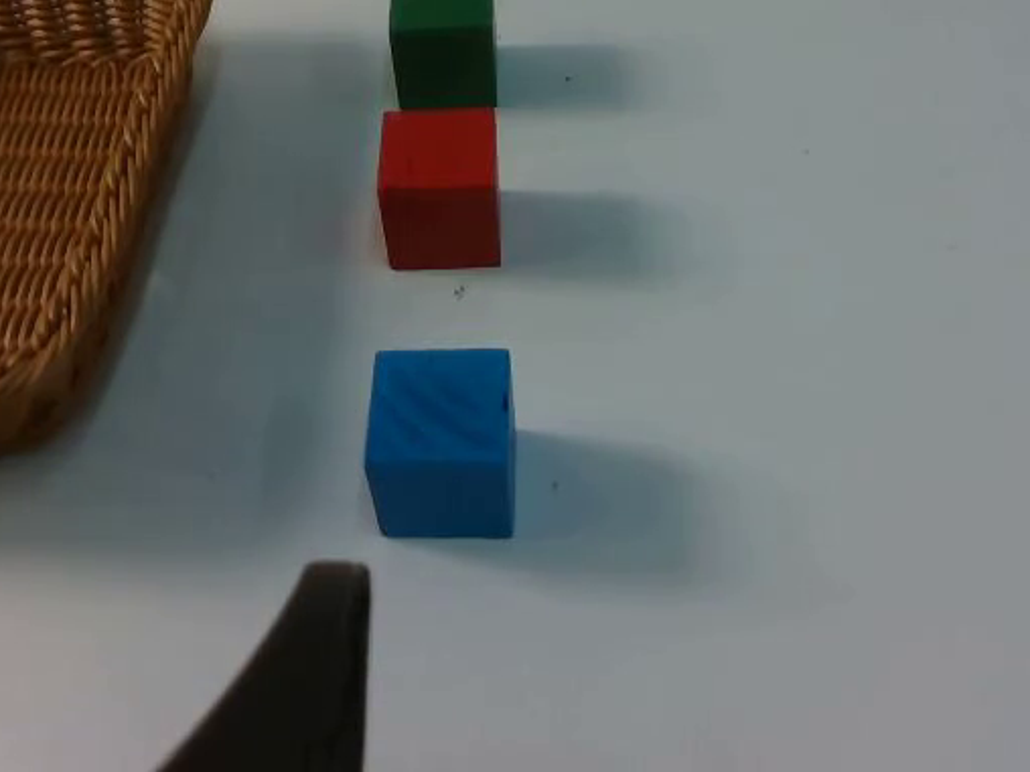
Input: Let's figure out how wide the blue cube @ 440,440 is.
[1] 236 mm
[2] 50 mm
[3] 109 mm
[4] 23 mm
Output: [2]
Input: In terms of distance to the camera, which is greater: the red cube @ 440,187 or the blue cube @ 440,440?
[1] the blue cube
[2] the red cube
Output: [2]
